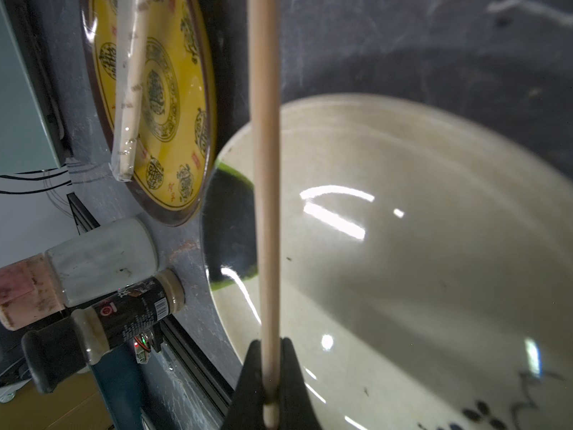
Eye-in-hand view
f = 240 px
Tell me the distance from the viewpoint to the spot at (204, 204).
Roughly 11.5 centimetres.

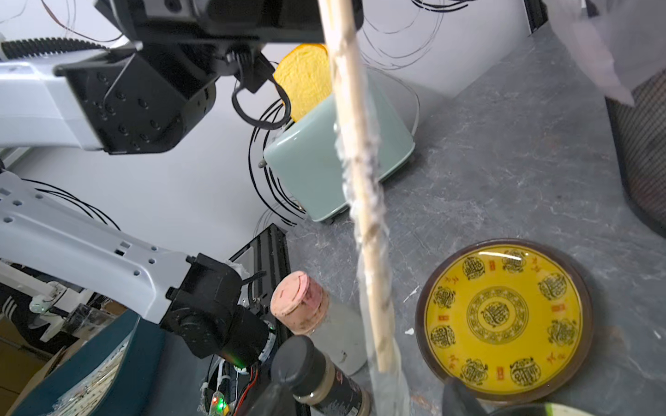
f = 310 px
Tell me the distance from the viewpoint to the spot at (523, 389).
Roughly 21.4 centimetres.

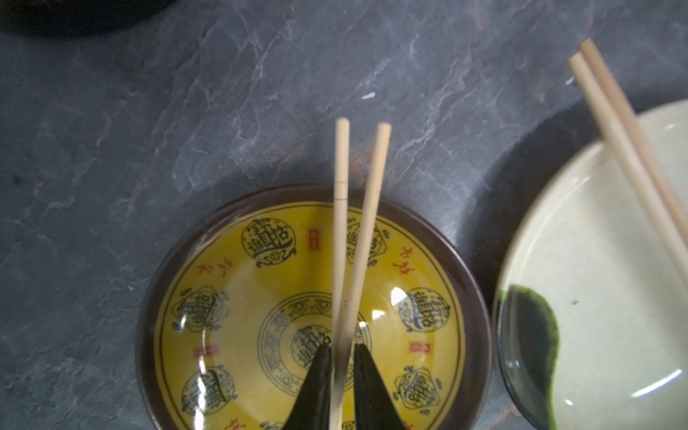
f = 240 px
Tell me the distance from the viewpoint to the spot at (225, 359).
Roughly 11.4 centimetres.

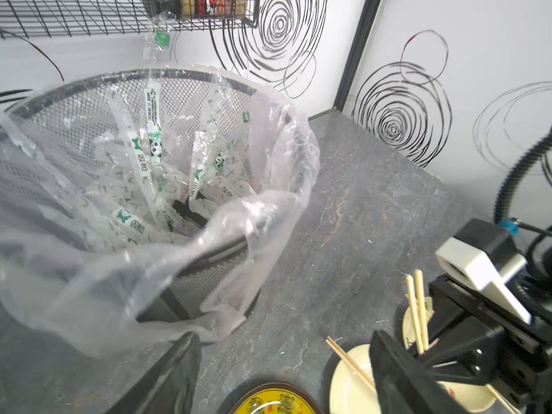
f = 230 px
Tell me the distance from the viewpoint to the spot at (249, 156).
Roughly 27.1 centimetres.

